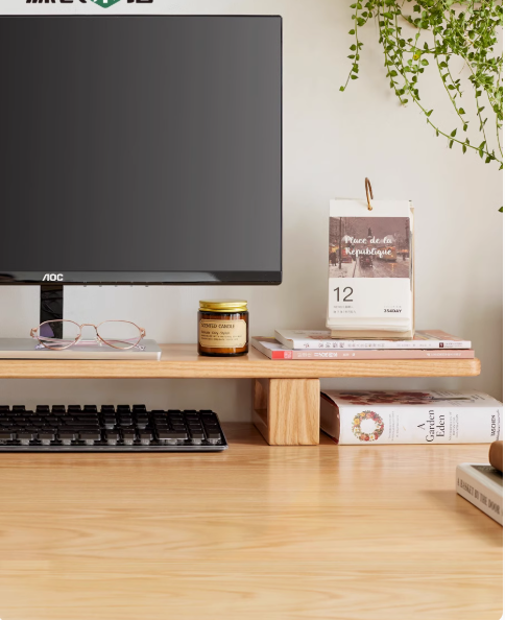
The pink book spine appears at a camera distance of 132 centimetres.
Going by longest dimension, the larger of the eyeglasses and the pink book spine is the pink book spine.
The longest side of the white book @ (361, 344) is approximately 23 centimetres.
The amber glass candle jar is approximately 6 centimetres in width.
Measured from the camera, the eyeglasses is 149 centimetres away.
